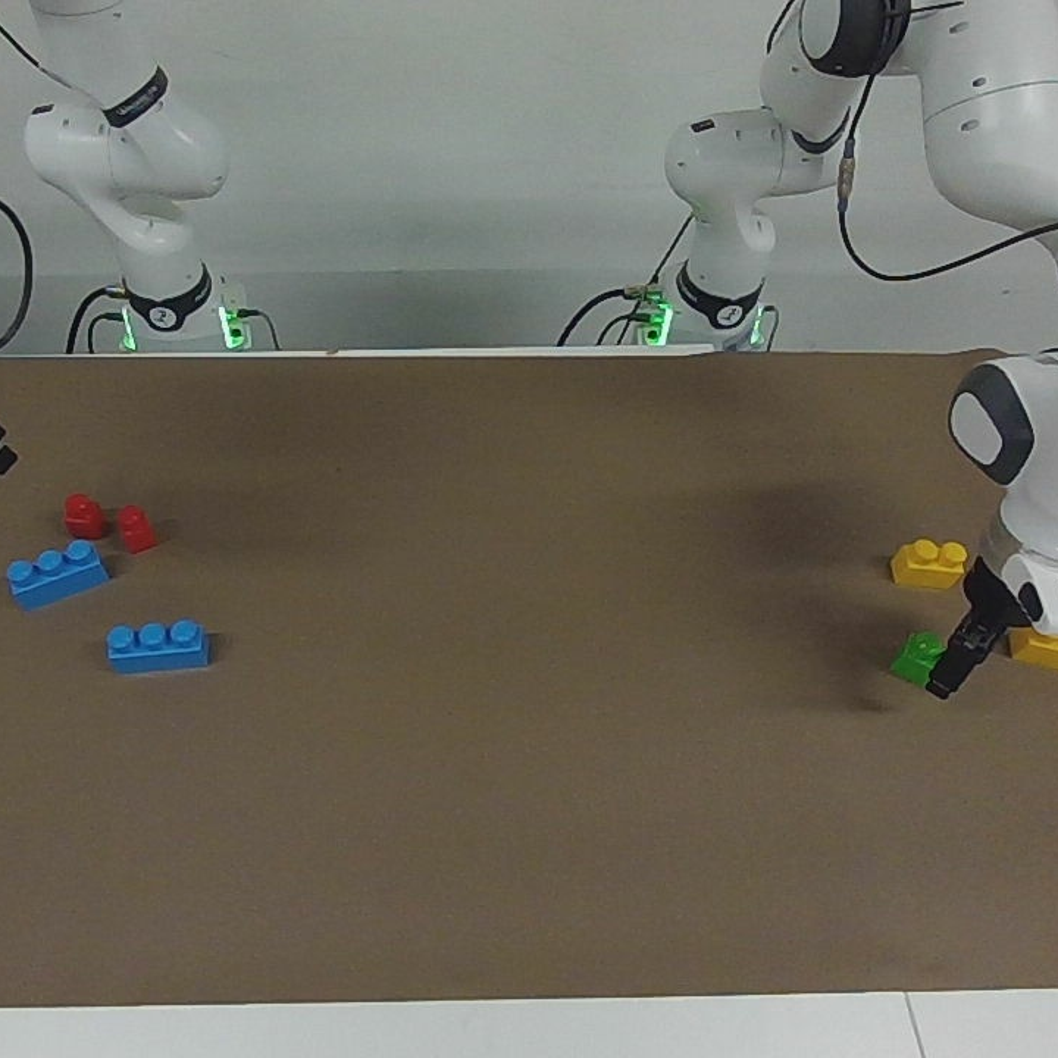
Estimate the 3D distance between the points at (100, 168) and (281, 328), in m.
0.90
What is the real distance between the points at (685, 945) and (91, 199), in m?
1.09
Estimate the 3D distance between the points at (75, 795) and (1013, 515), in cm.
89.0
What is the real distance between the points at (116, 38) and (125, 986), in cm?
96.4
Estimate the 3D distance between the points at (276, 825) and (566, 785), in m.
0.29
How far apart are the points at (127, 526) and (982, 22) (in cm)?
94.4
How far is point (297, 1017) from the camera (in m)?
0.77
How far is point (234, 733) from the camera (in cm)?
92.3
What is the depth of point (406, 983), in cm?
78.8
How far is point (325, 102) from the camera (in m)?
1.60
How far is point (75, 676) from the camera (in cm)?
95.3
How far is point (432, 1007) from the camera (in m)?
0.78
